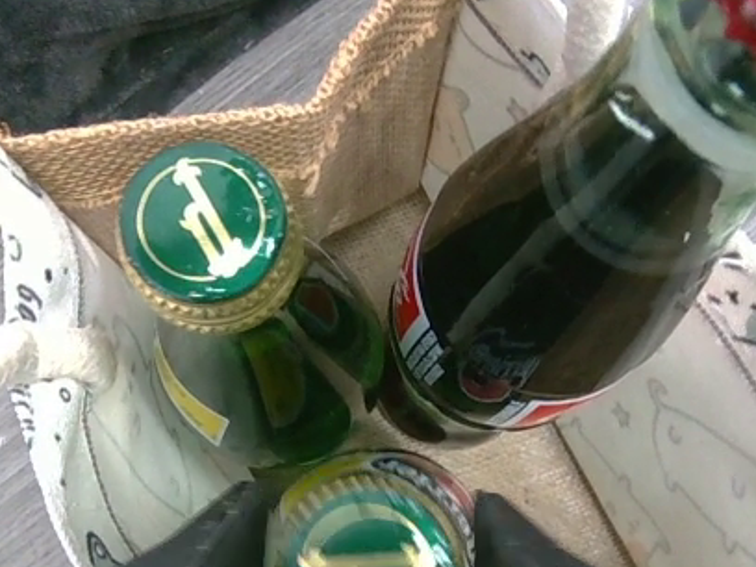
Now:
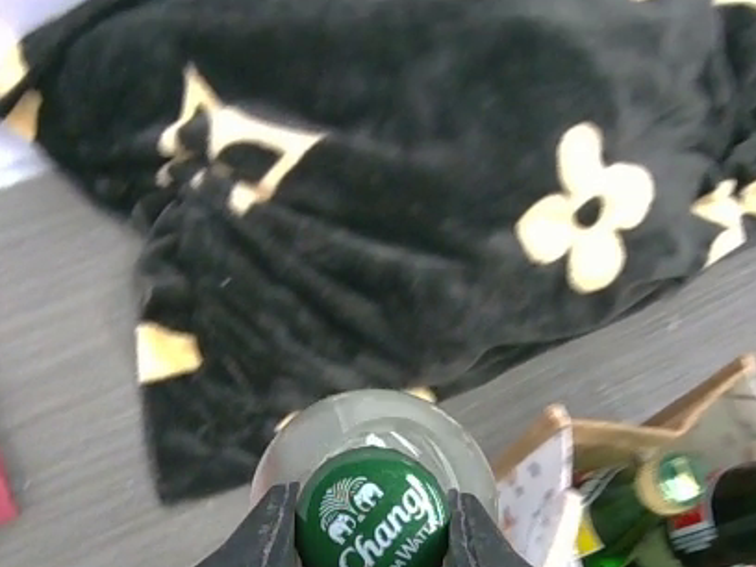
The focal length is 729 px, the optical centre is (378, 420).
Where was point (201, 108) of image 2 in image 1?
out of view
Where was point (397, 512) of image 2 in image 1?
moved
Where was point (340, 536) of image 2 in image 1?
moved
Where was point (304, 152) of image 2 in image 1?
out of view
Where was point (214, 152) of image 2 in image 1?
out of view
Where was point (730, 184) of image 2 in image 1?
out of view
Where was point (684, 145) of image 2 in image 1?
out of view
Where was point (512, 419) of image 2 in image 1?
hidden
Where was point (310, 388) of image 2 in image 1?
out of view
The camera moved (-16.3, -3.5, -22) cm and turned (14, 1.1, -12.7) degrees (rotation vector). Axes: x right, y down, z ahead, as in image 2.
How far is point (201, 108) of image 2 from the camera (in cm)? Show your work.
Same point in image 1: out of view, so can't triangulate
Depth ~ 47.1 cm
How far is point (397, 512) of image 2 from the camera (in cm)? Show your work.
Same point in image 1: it moved, so can't triangulate
Depth ~ 12.6 cm
